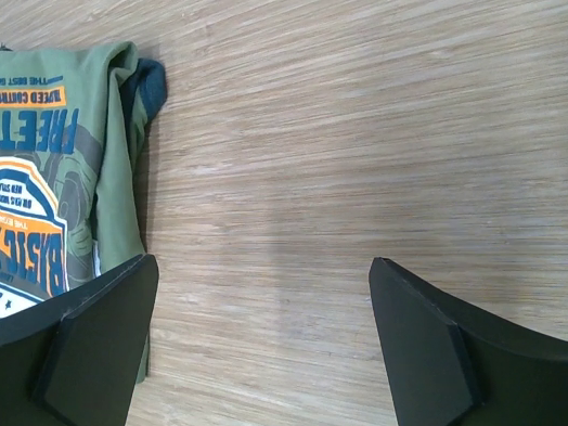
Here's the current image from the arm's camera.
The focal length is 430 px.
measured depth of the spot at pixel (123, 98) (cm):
24
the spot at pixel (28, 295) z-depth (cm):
27
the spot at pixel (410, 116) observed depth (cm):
18
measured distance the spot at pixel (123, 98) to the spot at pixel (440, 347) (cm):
22
